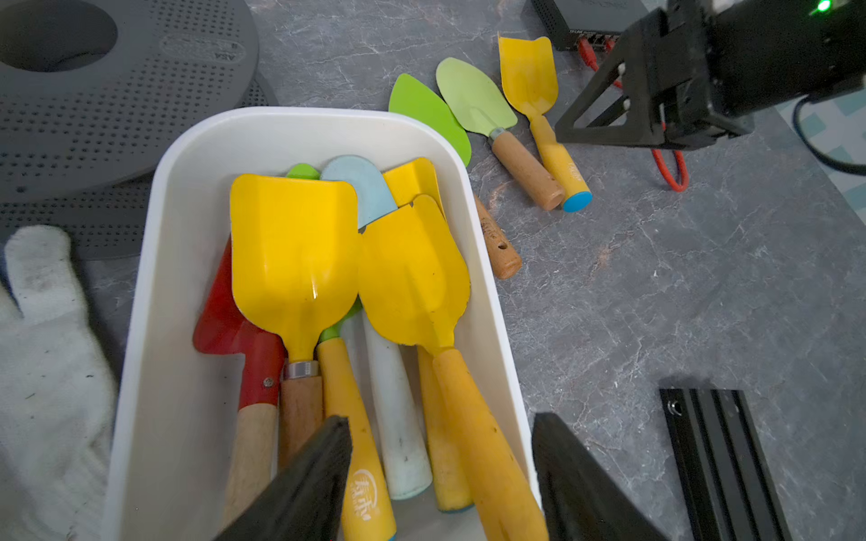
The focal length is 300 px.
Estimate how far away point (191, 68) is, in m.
0.174
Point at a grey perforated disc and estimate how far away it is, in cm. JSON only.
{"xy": [115, 72], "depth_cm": 16.2}
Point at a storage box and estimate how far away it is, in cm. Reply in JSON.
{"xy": [181, 386], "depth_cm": 14.1}
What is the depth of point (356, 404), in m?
0.171
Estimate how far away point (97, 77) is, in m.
0.158
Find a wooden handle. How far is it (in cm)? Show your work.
Location: (521, 164)
Endpoints: (496, 136), (558, 205)
Size in the image = sqrt((558 - 496)^2 + (205 - 136)^2) = 93 px
True size: about 8.4 cm
Distance from the camera = focal length * true size / size in the image = 300 * 8.4 / 93 = 27.1 cm
